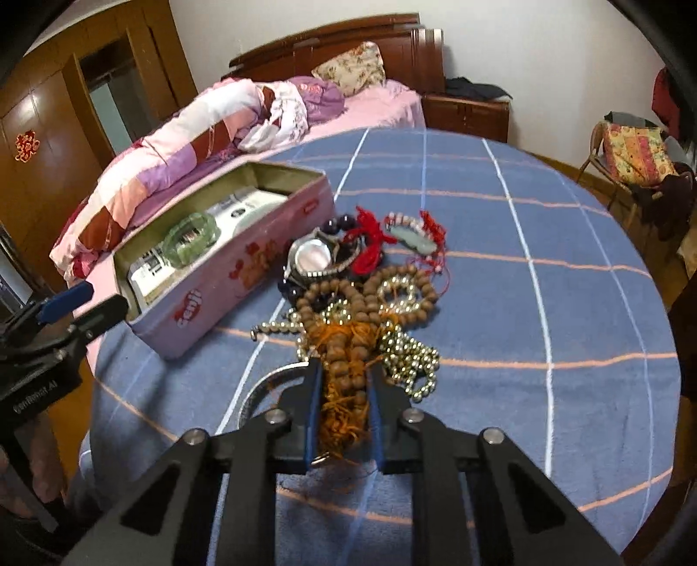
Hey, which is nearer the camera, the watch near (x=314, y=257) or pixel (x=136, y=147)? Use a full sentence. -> Of the watch near (x=314, y=257) and pixel (x=136, y=147), the shallower in depth is the watch near (x=314, y=257).
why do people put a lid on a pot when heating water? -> a lid keeps the heat in, so the water boils faster.
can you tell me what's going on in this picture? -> a black gripper is reaching toward a pile of beaded jewelry on a blue cloth-covered table, with an open box beside it and a bed behind.
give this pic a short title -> beads and bracelets on a bedroom table
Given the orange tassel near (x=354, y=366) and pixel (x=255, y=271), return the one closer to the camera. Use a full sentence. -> Weighing the orange tassel near (x=354, y=366) against pixel (x=255, y=271) for camera distance, the nearer is the orange tassel near (x=354, y=366).
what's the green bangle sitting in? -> the green bangle is in the open pink box on the table.
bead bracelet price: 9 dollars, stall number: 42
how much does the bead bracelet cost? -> the bead bracelet costs 9 dollars.
